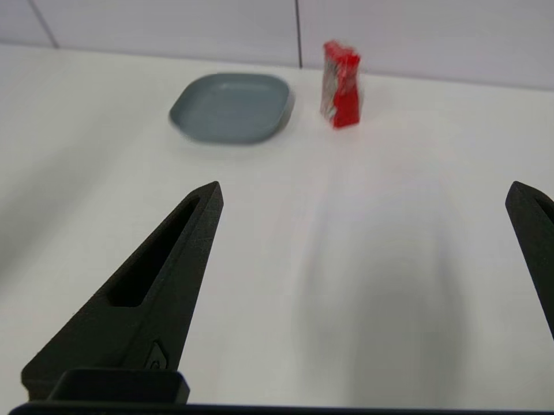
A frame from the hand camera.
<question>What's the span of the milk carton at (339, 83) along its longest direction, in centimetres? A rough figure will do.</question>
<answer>9 centimetres</answer>
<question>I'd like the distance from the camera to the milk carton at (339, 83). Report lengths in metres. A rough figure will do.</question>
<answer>0.40 metres</answer>
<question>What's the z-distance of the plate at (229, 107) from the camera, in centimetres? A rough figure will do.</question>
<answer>48 centimetres</answer>
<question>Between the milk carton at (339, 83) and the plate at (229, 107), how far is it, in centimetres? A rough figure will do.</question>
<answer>16 centimetres</answer>
